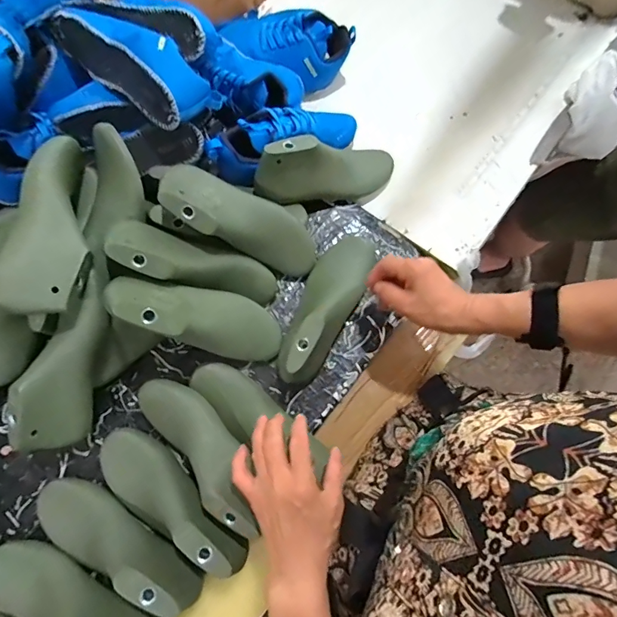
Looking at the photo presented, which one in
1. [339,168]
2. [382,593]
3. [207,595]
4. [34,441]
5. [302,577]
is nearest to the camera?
[382,593]

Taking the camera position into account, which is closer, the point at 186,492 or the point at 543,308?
the point at 543,308

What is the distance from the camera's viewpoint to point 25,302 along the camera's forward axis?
423 mm

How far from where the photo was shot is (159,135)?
1.781 feet

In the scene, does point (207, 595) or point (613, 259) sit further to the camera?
point (613, 259)

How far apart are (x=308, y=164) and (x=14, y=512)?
559mm

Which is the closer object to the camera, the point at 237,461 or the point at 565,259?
the point at 237,461

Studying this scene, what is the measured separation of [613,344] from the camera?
367mm

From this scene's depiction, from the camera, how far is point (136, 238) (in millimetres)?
453

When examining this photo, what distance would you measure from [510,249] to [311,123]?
1028 millimetres

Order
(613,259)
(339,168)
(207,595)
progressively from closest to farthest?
(207,595) < (339,168) < (613,259)

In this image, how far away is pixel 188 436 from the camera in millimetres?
474

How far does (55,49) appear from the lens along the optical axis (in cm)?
54.9

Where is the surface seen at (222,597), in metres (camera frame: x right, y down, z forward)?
(-0.104, 0.348, 0.508)

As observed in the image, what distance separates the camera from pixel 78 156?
1.612 ft

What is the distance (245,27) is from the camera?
2.117 feet

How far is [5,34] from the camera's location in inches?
18.55

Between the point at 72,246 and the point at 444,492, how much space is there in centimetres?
42.5

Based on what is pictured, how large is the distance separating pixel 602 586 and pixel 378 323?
41.5 cm

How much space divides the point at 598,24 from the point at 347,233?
624mm

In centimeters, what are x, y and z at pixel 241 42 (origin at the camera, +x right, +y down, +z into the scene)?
(-10.1, -40.0, 63.5)

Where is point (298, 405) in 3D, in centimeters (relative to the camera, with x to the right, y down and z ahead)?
(-1.2, 12.2, 53.0)

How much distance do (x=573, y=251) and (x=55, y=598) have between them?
1.463m
